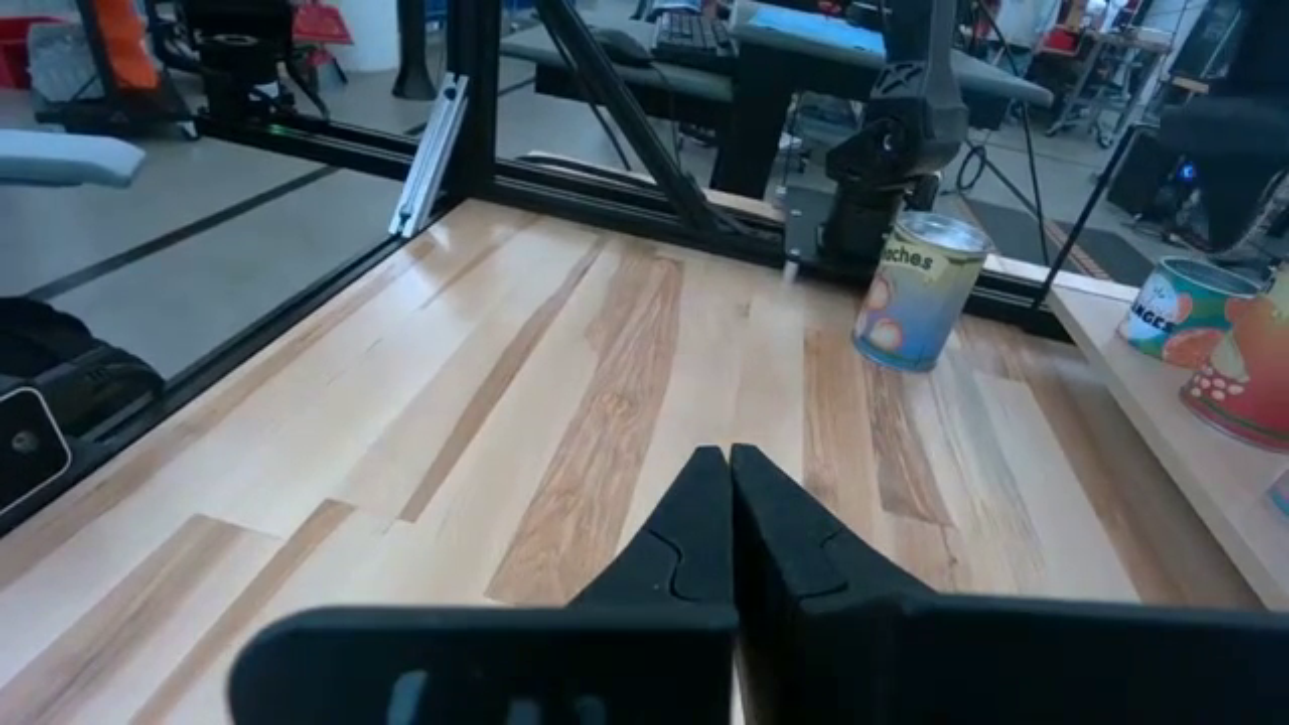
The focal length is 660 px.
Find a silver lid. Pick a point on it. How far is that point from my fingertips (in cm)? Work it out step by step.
Where the fingertips would meet: at (715, 479), depth ~ 10.9 cm
Silver lid: at (947, 232), depth ~ 45.6 cm
Forward = object depth - fingertip depth = 45.6 - 10.9 = 34.7 cm
Right of the fingertips ~ 19.7 cm
Down from the fingertips ~ -11.4 cm
Straight-line distance = sqrt(forward**2 + right**2 + down**2) = sqrt(34.7**2 + 19.7**2 + (-11.4)**2) = 41.5 cm
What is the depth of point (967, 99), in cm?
87.2
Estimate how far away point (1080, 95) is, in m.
3.995
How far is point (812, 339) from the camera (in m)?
0.507
